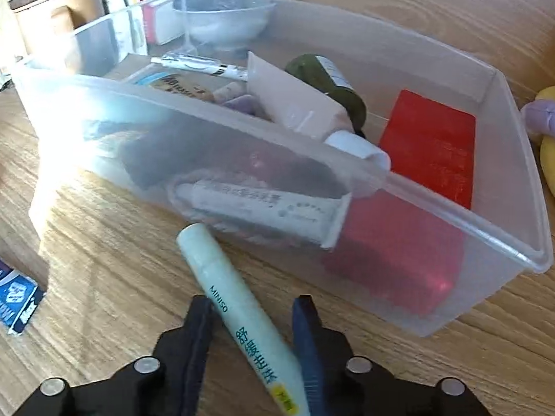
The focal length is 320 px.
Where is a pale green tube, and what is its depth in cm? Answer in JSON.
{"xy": [256, 335], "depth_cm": 11.0}
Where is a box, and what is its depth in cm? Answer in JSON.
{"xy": [12, 296], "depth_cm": 12.2}
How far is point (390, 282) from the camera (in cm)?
10.4
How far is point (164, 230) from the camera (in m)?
0.156
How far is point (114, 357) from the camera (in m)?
0.116
